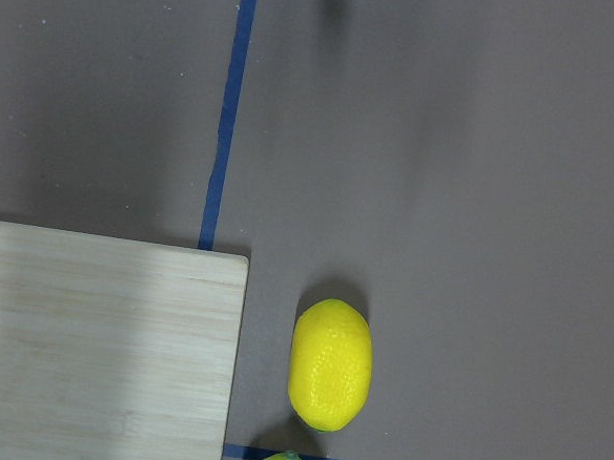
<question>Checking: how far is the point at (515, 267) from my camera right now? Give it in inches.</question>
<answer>13.6 inches.</answer>
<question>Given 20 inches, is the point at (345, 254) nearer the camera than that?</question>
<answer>Yes.</answer>
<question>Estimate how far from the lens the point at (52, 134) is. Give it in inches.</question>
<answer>12.2 inches.</answer>
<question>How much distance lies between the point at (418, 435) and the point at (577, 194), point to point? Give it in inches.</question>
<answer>8.0 inches.</answer>
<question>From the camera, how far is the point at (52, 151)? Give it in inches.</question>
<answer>12.3 inches.</answer>
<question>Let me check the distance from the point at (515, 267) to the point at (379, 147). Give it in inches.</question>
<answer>5.1 inches.</answer>
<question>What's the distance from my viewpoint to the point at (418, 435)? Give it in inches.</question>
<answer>14.0 inches.</answer>
